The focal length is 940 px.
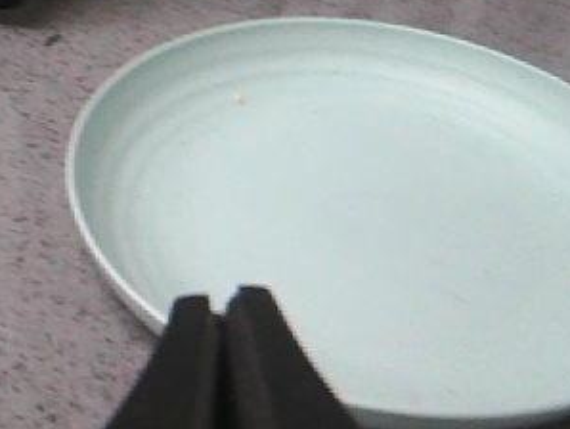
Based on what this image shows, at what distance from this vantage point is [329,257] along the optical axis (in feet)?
1.001

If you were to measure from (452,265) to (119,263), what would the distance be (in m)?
0.107

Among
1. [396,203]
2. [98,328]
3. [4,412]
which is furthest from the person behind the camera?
[396,203]

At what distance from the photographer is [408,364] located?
0.275m

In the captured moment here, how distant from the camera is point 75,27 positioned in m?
0.408

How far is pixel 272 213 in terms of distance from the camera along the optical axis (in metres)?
0.318

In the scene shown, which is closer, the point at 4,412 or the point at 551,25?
the point at 4,412

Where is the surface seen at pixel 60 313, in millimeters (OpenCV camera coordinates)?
(-65, 29, 275)

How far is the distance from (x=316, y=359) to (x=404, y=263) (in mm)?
53

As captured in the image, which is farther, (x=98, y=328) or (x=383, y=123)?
(x=383, y=123)

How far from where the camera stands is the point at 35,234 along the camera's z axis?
300 millimetres

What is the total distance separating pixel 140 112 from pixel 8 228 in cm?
6.6

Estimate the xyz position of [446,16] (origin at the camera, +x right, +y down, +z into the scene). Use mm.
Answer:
(80, -98, 465)

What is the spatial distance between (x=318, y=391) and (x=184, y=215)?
0.225 m

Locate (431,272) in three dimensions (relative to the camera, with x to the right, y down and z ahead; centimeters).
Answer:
(4.6, 1.8, 30.7)

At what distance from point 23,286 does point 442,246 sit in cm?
13.5

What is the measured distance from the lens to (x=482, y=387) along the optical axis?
27.3 centimetres

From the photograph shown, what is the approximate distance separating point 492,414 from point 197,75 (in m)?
0.180

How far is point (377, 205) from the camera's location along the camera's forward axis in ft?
1.080

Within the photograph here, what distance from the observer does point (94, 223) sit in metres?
0.284

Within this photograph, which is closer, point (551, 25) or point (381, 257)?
point (381, 257)

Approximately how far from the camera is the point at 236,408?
8.9 cm

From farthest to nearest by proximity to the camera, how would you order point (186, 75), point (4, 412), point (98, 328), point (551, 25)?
point (551, 25)
point (186, 75)
point (98, 328)
point (4, 412)
